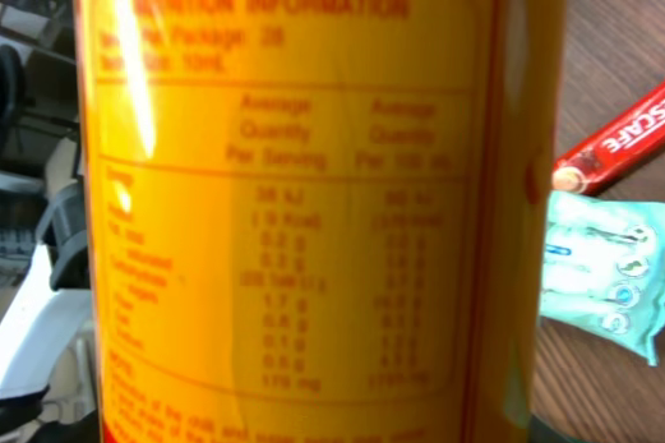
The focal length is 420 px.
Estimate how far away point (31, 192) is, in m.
2.37
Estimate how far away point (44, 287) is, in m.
0.33
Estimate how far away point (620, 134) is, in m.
0.23
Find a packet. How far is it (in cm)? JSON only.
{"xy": [623, 247], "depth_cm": 21.0}
